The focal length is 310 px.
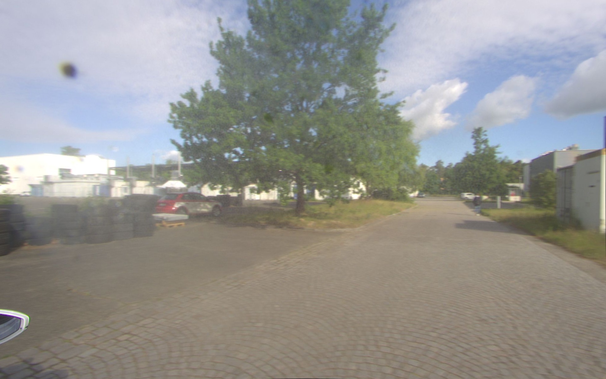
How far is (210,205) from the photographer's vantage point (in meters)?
18.2

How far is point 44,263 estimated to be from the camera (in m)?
6.25

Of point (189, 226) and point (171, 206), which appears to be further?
point (171, 206)

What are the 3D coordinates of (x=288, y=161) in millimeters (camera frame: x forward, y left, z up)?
(11017, 526, 1151)

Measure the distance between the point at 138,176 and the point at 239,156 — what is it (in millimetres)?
67236

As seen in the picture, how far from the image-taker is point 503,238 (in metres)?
10.4

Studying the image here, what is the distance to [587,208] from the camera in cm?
1076

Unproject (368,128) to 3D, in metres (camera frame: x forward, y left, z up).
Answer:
(13.43, -2.82, 2.77)

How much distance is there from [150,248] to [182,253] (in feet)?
3.88

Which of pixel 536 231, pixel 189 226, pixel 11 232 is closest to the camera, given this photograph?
pixel 11 232

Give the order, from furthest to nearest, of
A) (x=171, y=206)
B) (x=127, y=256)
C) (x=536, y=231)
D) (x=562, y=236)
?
1. (x=171, y=206)
2. (x=536, y=231)
3. (x=562, y=236)
4. (x=127, y=256)

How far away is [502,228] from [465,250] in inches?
270

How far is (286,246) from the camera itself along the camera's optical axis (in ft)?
29.2

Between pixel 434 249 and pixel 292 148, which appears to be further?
pixel 292 148

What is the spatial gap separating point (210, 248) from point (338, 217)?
8407 mm

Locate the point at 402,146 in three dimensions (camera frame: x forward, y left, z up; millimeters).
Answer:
(29957, -9589, 4574)

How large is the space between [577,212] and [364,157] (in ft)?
26.5

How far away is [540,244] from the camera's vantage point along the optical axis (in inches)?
367

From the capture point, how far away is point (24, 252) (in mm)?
7389

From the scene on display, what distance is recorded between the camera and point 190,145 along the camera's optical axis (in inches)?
605

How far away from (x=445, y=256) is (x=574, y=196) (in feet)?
28.0

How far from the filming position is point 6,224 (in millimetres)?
7047

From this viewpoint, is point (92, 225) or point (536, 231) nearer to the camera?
point (92, 225)
